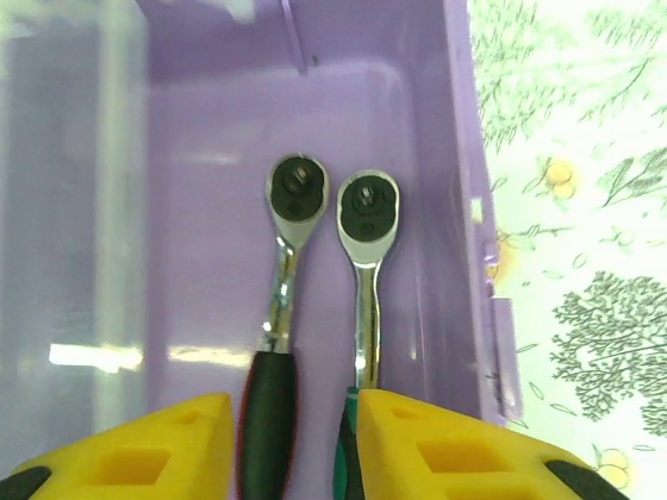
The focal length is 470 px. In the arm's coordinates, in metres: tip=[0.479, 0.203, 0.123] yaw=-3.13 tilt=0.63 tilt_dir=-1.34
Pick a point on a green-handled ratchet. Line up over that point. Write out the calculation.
Green-handled ratchet: at (363, 310)
Going straight down, the gripper lands at: (332, 365)
Error right in the picture ≈ 0.014 m
Error up in the picture ≈ 0.022 m
Picture right, in the arm's axes = (cos(yaw), sin(yaw)) = (cos(-3.13), sin(-3.13)) = (-1.000, -0.012)
Picture up, in the arm's axes = (-sin(yaw), cos(yaw)) = (0.012, -1.000)
Move = error right × picture right + error up × picture up = 0.014 × (-1.000, -0.012) + 0.022 × (0.012, -1.000) = (-0.014, -0.022) m
New position = tip + move = (0.479, 0.203) + (-0.014, -0.022) = (0.465, 0.181) m
Distance to move = √((-0.014)² + (-0.022)²) = 0.026 m
Lined up to begin with (within 0.02 m)? 0.026 ≥ 0.02, so no
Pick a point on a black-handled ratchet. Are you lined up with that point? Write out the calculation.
Black-handled ratchet: at (276, 347)
Going straight down, the gripper lands at: (332, 365)
Error right in the picture ≈ -0.022 m
Error up in the picture ≈ 0.007 m
Picture right, in the arm's axes = (cos(yaw), sin(yaw)) = (cos(-3.13), sin(-3.13)) = (-1.000, -0.012)
Picture up, in the arm's axes = (-sin(yaw), cos(yaw)) = (0.012, -1.000)
Move = error right × picture right + error up × picture up = -0.022 × (-1.000, -0.012) + 0.007 × (0.012, -1.000) = (0.022, -0.007) m
New position = tip + move = (0.479, 0.203) + (0.022, -0.007) = (0.501, 0.196) m
Distance to move = √(0.022² + (-0.007)²) = 0.023 m
Lined up (within 0.02 m)? 0.023 ≥ 0.02, so no
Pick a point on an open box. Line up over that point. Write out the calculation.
Open box: at (203, 131)
Going straight down, the gripper lands at: (332, 365)
Error right in the picture ≈ -0.057 m
Error up in the picture ≈ 0.108 m
Picture right, in the arm's axes = (cos(yaw), sin(yaw)) = (cos(-3.13), sin(-3.13)) = (-1.000, -0.012)
Picture up, in the arm's axes = (-sin(yaw), cos(yaw)) = (0.012, -1.000)
Move = error right × picture right + error up × picture up = -0.057 × (-1.000, -0.012) + 0.108 × (0.012, -1.000) = (0.058, -0.107) m
New position = tip + move = (0.479, 0.203) + (0.058, -0.107) = (0.537, 0.096) m
Distance to move = √(0.058² + (-0.107)²) = 0.122 m
Lined up to begin with (within 0.02 m)? 0.122 ≥ 0.02, so no
